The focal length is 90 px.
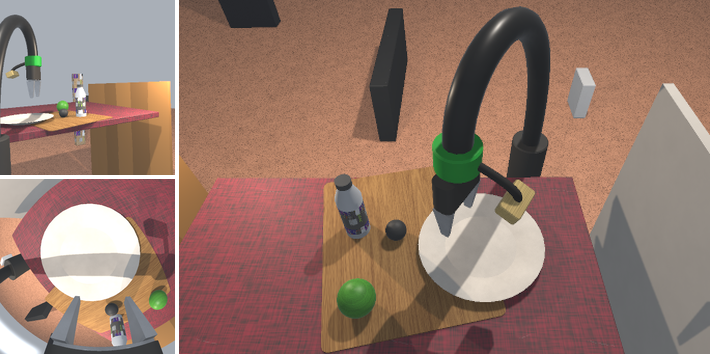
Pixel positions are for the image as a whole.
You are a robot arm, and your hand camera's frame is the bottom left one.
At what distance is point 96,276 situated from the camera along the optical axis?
8.54 inches

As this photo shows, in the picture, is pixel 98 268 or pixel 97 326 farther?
pixel 97 326

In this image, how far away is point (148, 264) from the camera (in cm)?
18.9

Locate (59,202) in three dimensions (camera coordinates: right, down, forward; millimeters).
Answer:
(-75, -159, 165)

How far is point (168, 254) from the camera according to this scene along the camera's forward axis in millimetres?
171

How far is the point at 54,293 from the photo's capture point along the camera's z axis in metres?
0.266

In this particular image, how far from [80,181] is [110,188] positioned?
0.250 feet

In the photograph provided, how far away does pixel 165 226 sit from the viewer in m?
0.144

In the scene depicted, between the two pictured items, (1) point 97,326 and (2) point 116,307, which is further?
(1) point 97,326

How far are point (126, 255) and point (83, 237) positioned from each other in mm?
107

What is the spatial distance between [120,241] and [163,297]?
20.6cm

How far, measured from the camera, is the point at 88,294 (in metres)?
0.232

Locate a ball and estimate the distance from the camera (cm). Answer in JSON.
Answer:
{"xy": [111, 309], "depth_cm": 21.7}

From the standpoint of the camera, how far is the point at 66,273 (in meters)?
0.225

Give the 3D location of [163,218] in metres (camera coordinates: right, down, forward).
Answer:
(0.201, -0.135, 0.137)

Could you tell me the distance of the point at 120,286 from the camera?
207 mm

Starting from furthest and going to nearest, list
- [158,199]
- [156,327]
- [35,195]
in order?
[156,327], [35,195], [158,199]

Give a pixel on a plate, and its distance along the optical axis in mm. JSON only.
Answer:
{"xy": [90, 252], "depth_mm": 196}

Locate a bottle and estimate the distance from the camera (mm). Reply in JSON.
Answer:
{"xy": [117, 331], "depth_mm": 204}

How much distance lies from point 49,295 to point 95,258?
0.695 feet
